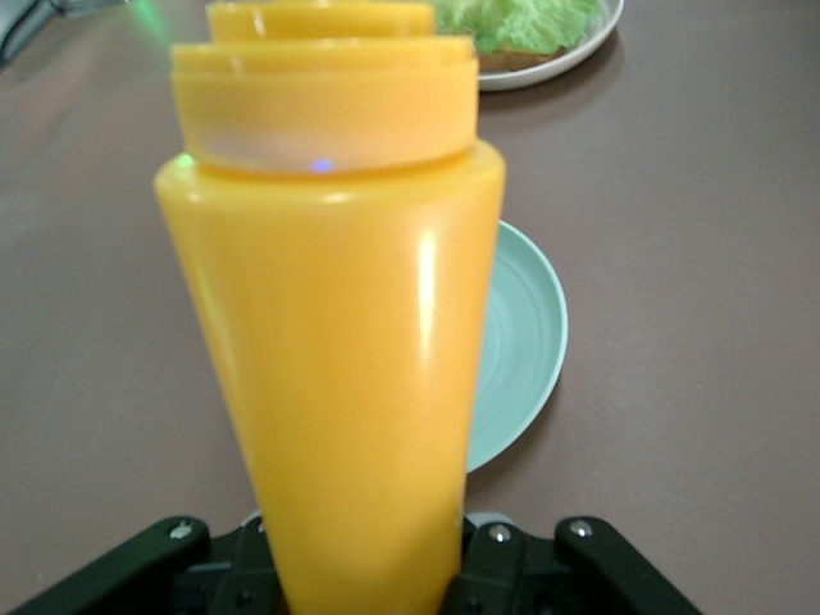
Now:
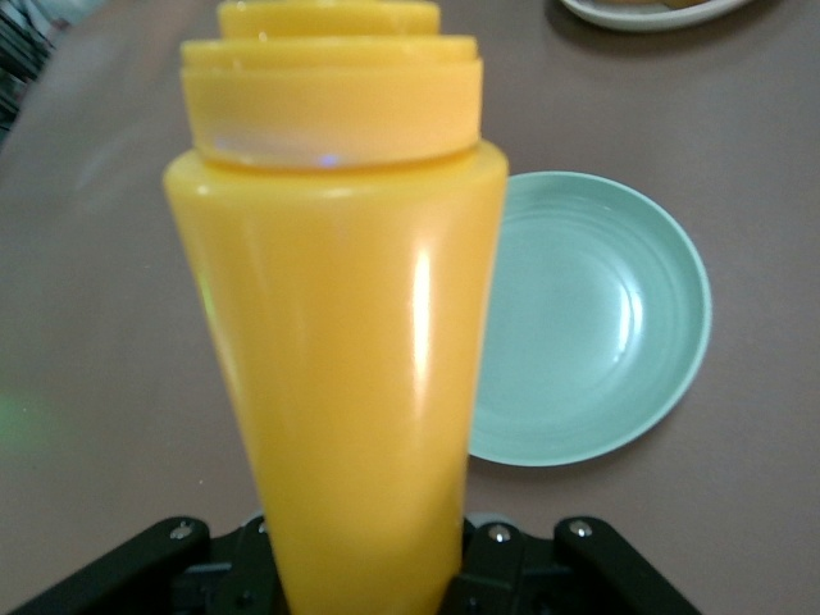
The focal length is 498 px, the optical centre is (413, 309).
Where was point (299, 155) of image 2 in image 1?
moved
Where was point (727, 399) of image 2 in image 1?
[593, 401]
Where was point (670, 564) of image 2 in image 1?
hidden
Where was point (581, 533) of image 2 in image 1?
on the gripper
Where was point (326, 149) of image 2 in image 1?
moved
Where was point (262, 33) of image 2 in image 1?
moved
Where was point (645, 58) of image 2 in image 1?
[499, 111]
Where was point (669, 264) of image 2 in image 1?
[529, 281]
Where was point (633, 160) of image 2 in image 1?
hidden
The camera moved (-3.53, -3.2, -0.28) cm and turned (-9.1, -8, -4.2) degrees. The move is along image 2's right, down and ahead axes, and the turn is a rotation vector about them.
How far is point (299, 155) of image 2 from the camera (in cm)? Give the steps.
In image 1: it moved, so can't triangulate
Depth ≈ 5.7 cm
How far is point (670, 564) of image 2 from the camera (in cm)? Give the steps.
In image 1: hidden, so can't triangulate
Depth ≈ 24.7 cm
